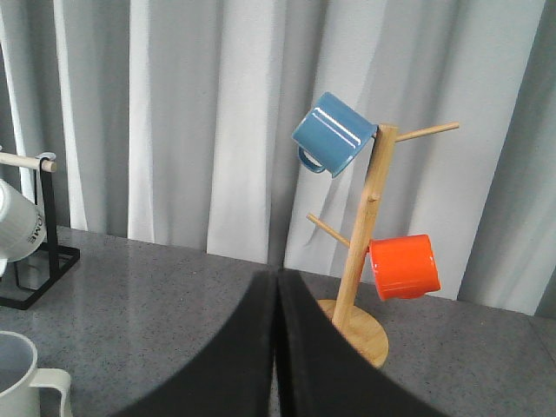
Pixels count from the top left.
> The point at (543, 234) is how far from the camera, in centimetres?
61.4
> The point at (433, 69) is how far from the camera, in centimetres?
58.4
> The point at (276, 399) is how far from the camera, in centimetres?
10.0
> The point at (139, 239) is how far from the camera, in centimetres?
72.8
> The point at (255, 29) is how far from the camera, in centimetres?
55.0
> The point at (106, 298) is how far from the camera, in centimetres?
58.3
